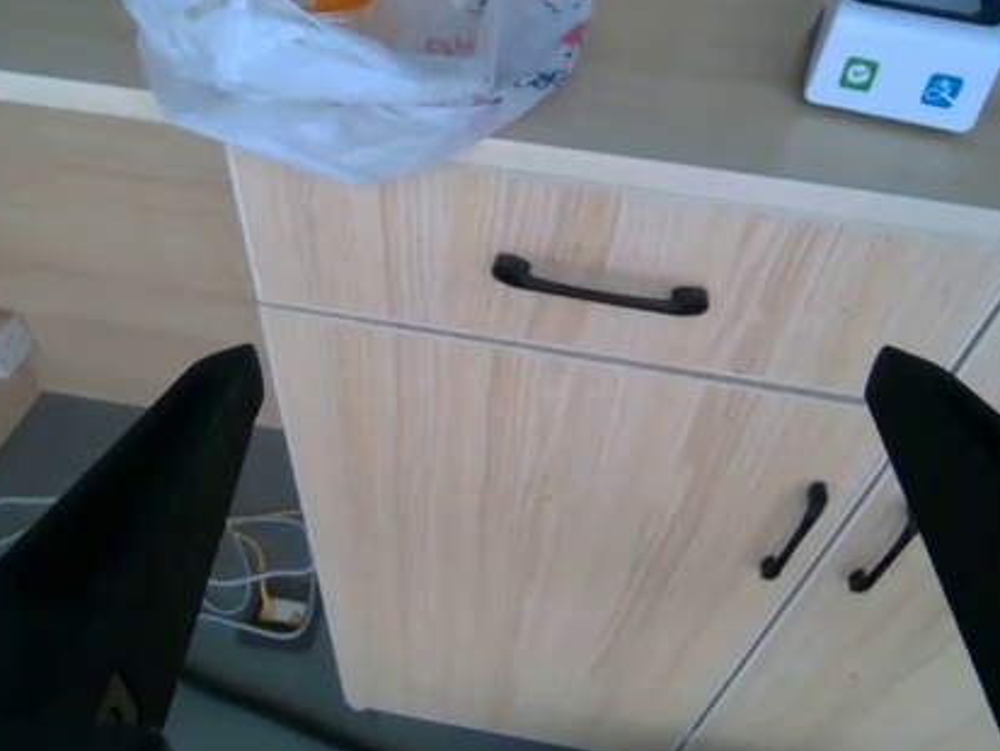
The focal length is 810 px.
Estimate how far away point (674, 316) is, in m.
0.48
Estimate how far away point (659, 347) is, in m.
0.50
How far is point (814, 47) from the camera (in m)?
0.46
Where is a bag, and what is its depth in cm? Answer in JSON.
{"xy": [364, 95], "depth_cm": 35.6}
